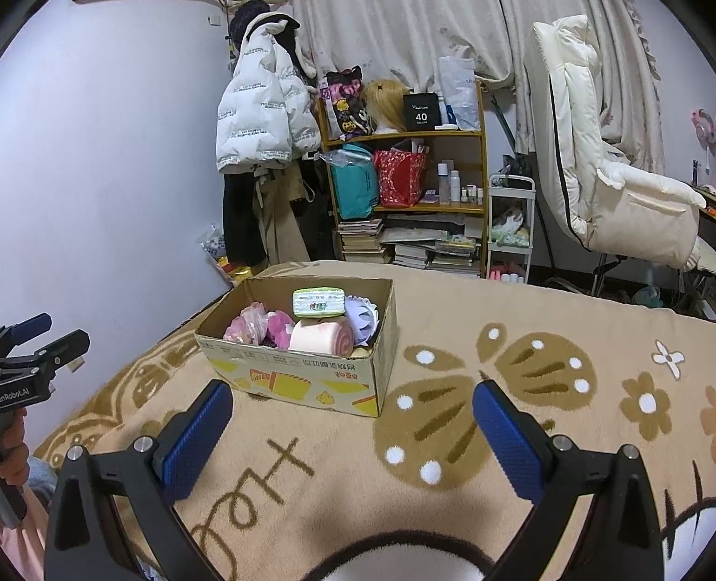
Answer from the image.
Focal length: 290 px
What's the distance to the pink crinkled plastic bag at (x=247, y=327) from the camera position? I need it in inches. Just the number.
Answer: 15.2
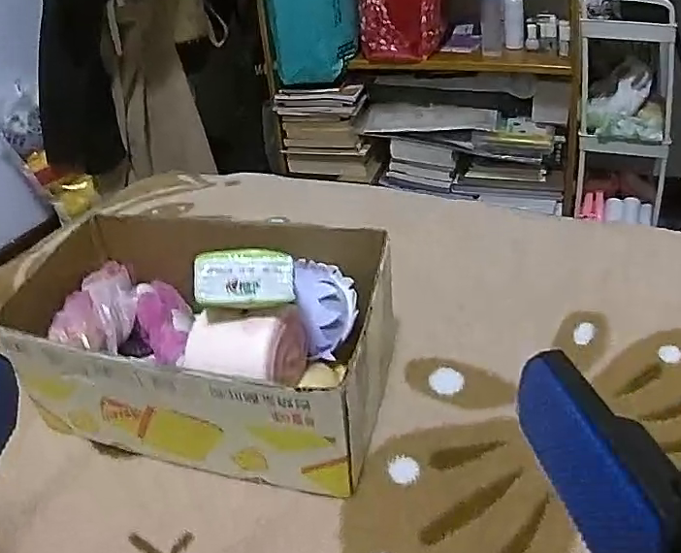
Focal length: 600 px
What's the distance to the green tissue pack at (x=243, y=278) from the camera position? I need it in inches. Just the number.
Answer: 12.5
